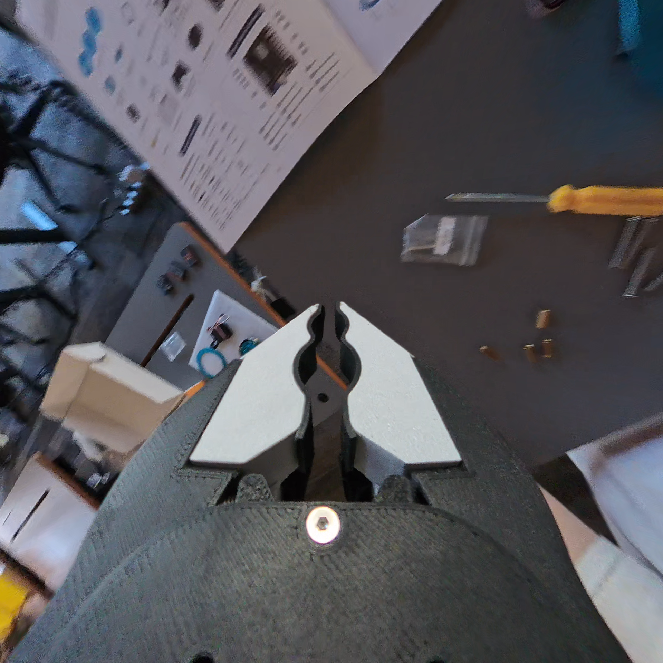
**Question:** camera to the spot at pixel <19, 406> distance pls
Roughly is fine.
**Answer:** The spot at pixel <19, 406> sits about 268 centimetres away.

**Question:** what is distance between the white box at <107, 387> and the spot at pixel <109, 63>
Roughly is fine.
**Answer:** Estimated: 98 centimetres.

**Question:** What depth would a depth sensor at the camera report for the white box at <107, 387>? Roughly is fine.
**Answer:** Its depth is about 94 centimetres.

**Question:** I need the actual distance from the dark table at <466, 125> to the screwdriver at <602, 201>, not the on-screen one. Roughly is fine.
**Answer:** Roughly 11 centimetres in a straight line.

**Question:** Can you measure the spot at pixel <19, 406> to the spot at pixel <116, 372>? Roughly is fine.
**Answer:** It's about 306 centimetres.

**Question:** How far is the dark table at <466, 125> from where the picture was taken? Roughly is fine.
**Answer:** The depth is 21 centimetres.

